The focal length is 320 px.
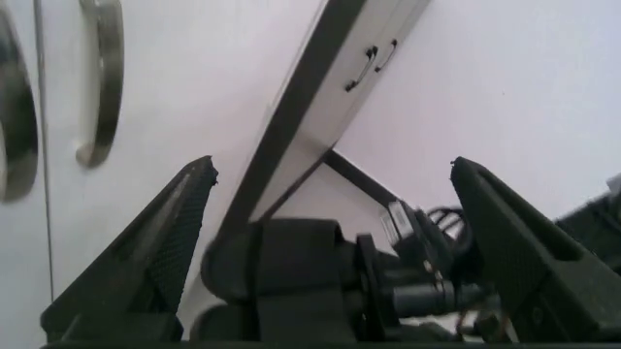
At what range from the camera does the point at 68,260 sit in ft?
0.938

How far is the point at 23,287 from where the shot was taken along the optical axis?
0.251 metres

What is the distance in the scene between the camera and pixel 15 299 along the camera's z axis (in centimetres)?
24.4
